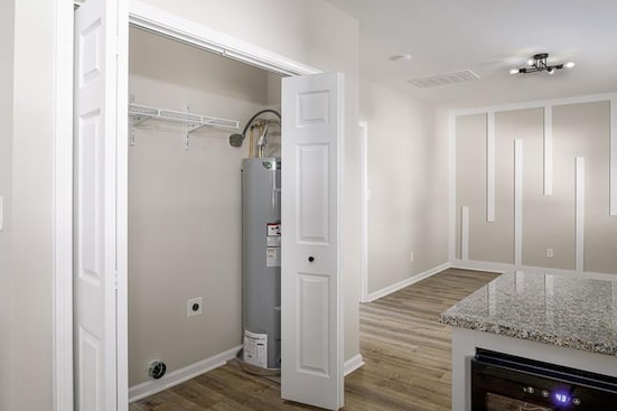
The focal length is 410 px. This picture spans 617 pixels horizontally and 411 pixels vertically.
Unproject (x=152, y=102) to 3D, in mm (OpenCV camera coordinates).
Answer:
(-1070, -710, 2780)

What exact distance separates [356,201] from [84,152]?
6.90 feet

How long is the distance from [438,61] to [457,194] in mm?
3336

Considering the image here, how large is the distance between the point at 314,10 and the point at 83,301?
229 cm

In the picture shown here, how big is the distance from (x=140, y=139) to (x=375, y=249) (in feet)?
10.6

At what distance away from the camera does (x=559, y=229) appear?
5.99 m

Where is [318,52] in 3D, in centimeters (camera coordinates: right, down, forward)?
(7, -109, 283)

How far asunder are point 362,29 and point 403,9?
48 centimetres

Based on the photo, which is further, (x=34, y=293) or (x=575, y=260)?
(x=575, y=260)

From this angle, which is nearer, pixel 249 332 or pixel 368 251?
pixel 249 332

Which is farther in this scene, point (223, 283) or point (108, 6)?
point (223, 283)

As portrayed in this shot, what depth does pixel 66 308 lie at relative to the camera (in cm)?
153

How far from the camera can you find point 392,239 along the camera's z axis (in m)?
5.45

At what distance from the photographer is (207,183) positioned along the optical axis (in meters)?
3.15

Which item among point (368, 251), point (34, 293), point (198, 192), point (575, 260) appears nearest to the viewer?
point (34, 293)

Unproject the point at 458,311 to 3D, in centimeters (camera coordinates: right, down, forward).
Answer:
(53, 38, 144)

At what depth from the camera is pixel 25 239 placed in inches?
57.5

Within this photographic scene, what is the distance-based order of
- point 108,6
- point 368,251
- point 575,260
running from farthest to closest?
point 575,260
point 368,251
point 108,6

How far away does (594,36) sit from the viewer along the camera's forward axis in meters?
3.41

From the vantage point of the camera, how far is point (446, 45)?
366 cm

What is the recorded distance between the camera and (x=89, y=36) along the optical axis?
1426mm

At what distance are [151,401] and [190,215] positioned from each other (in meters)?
1.25

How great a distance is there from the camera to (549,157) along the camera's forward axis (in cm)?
602
